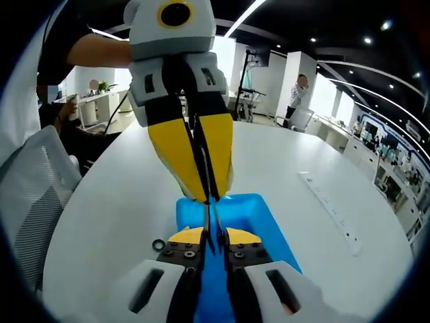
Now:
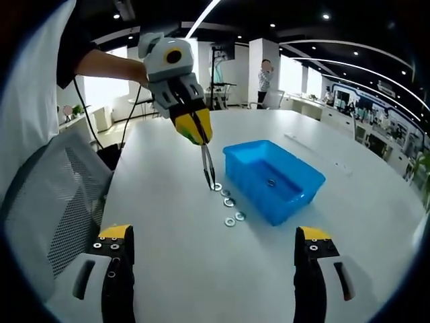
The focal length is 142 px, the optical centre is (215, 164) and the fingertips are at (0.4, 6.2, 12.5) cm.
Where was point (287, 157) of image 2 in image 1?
[271, 226]
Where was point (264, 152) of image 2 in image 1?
[251, 209]
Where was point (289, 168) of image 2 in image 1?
[269, 241]
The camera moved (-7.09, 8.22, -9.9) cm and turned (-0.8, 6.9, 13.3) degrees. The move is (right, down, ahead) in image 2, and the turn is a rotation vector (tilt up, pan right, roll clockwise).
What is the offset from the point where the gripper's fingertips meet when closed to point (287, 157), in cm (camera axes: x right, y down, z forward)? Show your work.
Match in image 1: (271, 226)
Lens distortion: too large to triangulate
Estimated depth ≈ 26.5 cm
Right of the camera ≈ 14.6 cm
Down from the camera ≈ -1.4 cm
Offset = (right, down, depth) - fingertips = (14.6, -1.4, 26.5) - (0.4, 6.2, 12.5) = (14.2, -7.6, 14.0) cm
Between the fingers? no
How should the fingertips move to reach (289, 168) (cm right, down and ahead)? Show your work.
Match in image 1: (269, 241)
Lens distortion: too large to triangulate
Estimated depth ≈ 26.2 cm
Right of the camera ≈ 15.0 cm
Down from the camera ≈ 0.8 cm
Offset = (right, down, depth) - fingertips = (15.0, 0.8, 26.2) - (0.4, 6.2, 12.5) = (14.6, -5.4, 13.7) cm
Between the fingers? no
